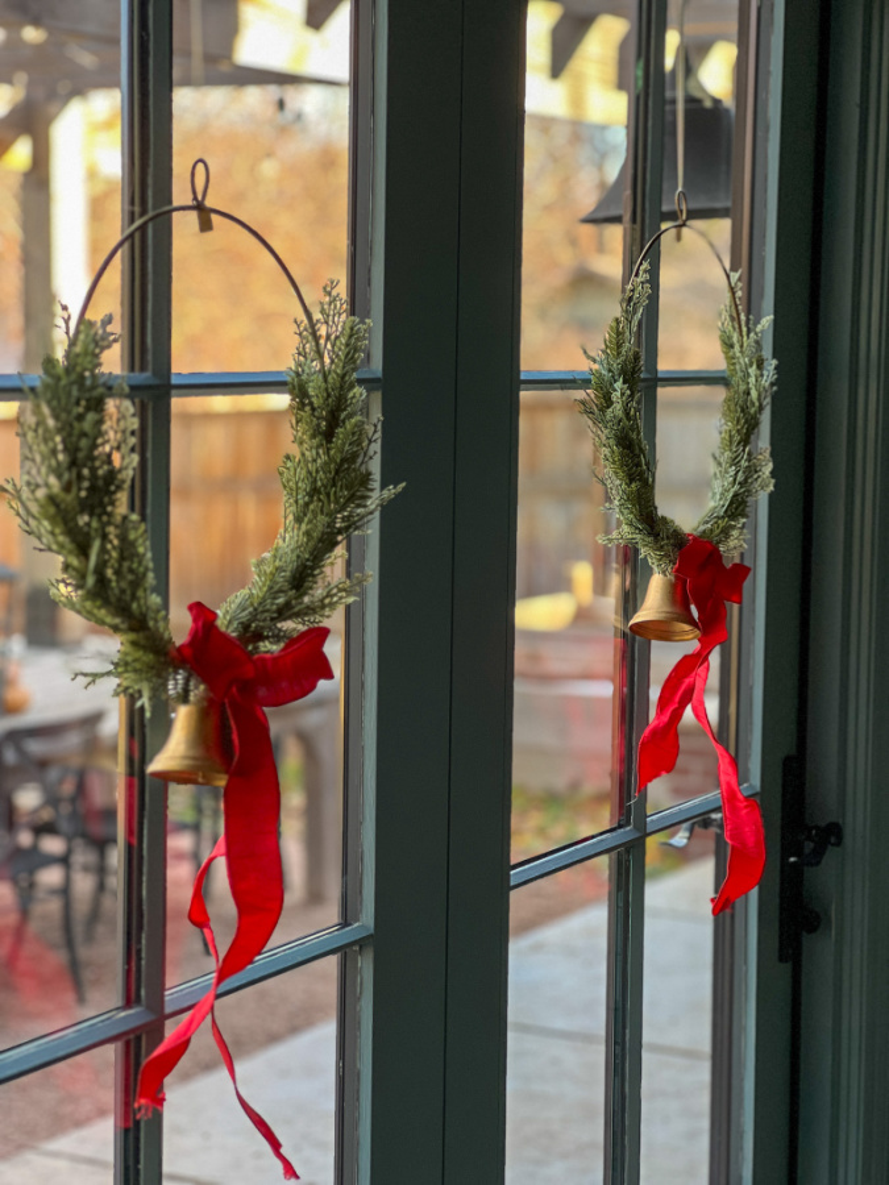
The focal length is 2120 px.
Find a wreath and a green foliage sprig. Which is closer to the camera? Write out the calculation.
Wreath: at (689, 552), depth ≈ 190.4 cm
Green foliage sprig: at (316, 486), depth ≈ 160.3 cm
Depths: 160.3 < 190.4
Answer: green foliage sprig
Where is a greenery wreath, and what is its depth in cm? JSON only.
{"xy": [632, 448], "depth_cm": 191.3}
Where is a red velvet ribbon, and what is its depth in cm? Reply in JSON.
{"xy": [692, 693], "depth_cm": 192.5}
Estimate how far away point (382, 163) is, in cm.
180.1
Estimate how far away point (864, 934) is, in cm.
243.8
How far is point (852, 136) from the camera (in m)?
2.334
